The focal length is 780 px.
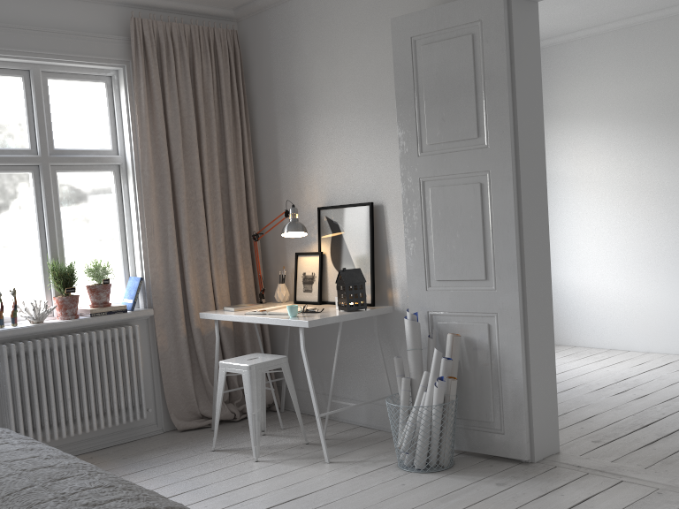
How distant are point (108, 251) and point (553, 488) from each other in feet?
9.99

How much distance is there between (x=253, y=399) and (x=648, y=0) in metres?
4.27

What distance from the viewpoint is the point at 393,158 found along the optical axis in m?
4.53

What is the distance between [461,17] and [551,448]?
2249 millimetres

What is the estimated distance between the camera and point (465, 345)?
4.10 m

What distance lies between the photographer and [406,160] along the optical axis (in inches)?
167

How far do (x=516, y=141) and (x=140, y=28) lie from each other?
2518mm

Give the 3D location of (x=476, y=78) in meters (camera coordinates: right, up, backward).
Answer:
(0.68, 0.88, -3.96)

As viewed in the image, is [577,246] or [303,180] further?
[577,246]

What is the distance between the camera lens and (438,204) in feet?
13.6

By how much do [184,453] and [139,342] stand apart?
0.77m

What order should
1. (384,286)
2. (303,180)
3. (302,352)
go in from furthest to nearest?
(303,180)
(384,286)
(302,352)

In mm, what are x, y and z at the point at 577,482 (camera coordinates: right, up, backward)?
(1113, -1063, -3632)

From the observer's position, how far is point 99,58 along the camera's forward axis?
484 centimetres

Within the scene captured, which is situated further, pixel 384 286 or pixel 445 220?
pixel 384 286

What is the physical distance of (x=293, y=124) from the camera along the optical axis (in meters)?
5.18

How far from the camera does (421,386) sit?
405cm

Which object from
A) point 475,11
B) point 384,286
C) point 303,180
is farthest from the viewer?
point 303,180

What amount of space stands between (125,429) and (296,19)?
283 cm

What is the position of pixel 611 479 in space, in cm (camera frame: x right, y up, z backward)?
(127, -105, -364)

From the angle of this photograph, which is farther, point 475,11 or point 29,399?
point 29,399

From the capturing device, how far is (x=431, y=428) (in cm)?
394

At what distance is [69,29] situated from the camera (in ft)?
15.5
